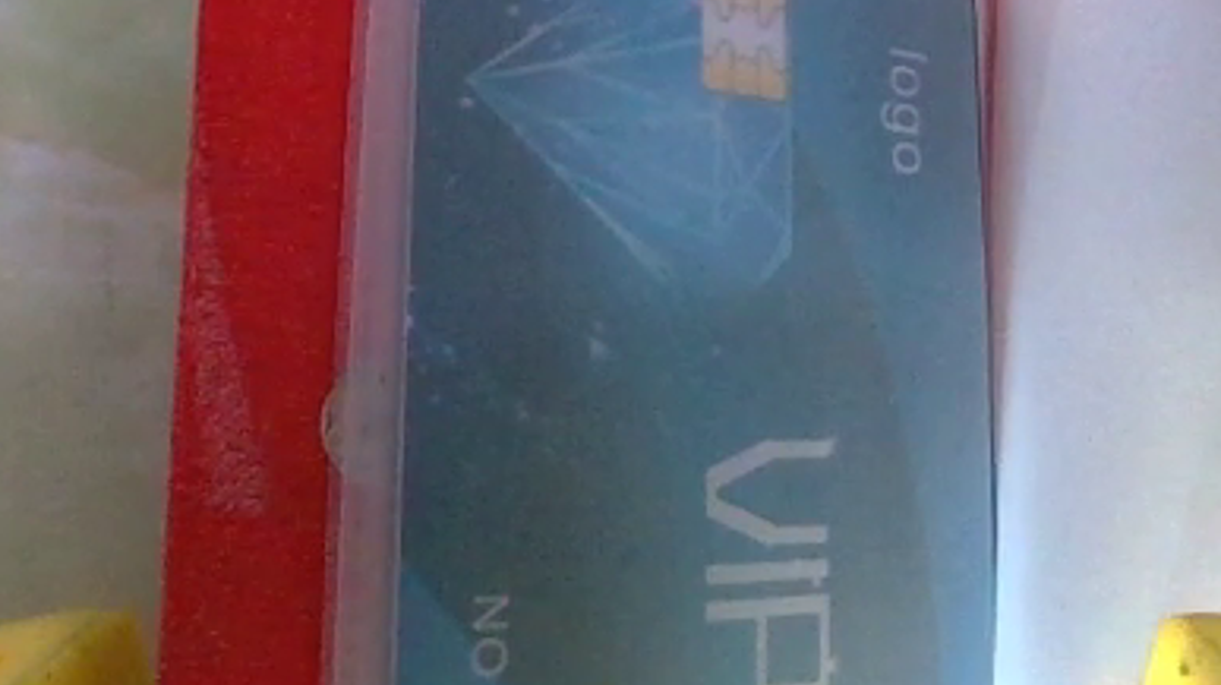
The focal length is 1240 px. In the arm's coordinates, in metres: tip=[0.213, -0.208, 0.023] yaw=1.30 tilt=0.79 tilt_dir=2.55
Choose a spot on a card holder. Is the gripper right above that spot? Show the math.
Card holder: pixel (266, 247)
Where the gripper would land: (642, 601)
Gap right in the image ≈ -0.029 m
Gap up in the image ≈ 0.024 m
Image right, in the arm's axes = (cos(yaw), sin(yaw)) = (cos(1.30), sin(1.30)) = (0.267, 0.964)
Image up, in the arm's axes = (-sin(yaw), cos(yaw)) = (-0.964, 0.267)
Move = gap right · image right + gap up · image up = -0.029 · (0.267, 0.964) + 0.024 · (-0.964, 0.267) = (-0.031, -0.022) m
New position = tip + move = (0.213, -0.208) + (-0.031, -0.022) = (0.182, -0.230) m
Distance to move = √((-0.031)² + (-0.022)²) = 0.038 m
Lined up (within 0.02 m)? 0.038 ≥ 0.02, so no
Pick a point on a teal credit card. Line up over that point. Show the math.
Teal credit card: pixel (692, 405)
Where the gripper would land: (642, 601)
Gap right in the image ≈ 0.003 m
Gap up in the image ≈ 0.014 m
Image right, in the arm's axes = (cos(yaw), sin(yaw)) = (cos(1.30), sin(1.30)) = (0.267, 0.964)
Image up, in the arm's axes = (-sin(yaw), cos(yaw)) = (-0.964, 0.267)
Move = gap right · image right + gap up · image up = 0.003 · (0.267, 0.964) + 0.014 · (-0.964, 0.267) = (-0.013, 0.007) m
New position = tip + move = (0.213, -0.208) + (-0.013, 0.007) = (0.200, -0.201) m
Distance to move = √((-0.013)² + 0.007²) = 0.015 m
Lined up before the move (within 0.02 m)? 0.015 < 0.02, so yes
